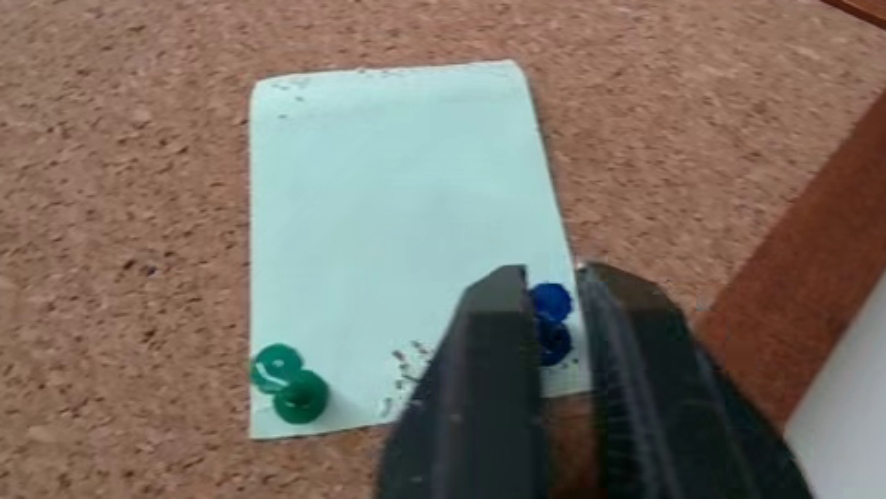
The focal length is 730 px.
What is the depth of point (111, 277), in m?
0.11
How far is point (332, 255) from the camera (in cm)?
11.7
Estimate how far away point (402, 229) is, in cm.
12.1
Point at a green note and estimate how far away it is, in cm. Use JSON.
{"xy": [395, 223], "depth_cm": 12.1}
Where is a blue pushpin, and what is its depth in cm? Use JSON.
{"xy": [551, 319], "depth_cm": 10.5}
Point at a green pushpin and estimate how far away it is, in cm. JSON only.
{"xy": [286, 383], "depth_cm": 9.5}
